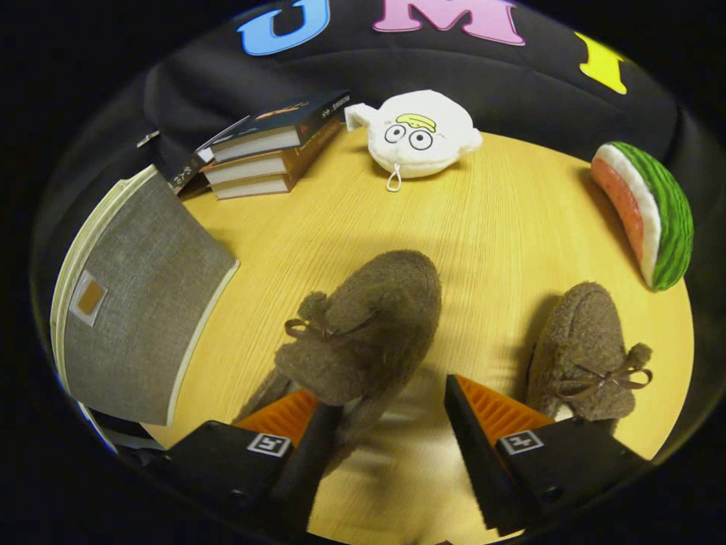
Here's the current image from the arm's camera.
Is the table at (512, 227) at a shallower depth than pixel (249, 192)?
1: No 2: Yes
2
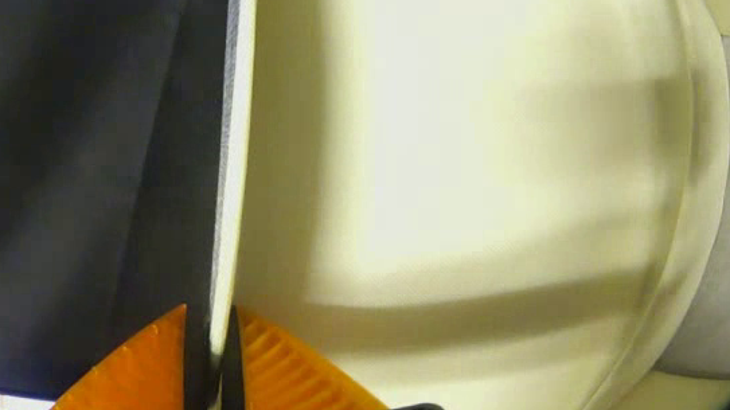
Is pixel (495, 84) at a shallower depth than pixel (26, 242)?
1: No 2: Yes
2
